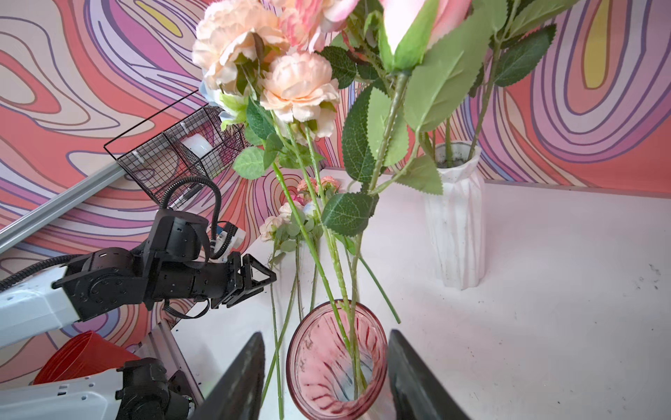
Which way should the tall fluted white vase be pushed to move it toward the nearest side edge of the photo, right or left? -> Right
If the robot grabbed at the view's centre and missed the tall fluted white vase, on which side of the tall fluted white vase did that attempt land, left or right? -> Left
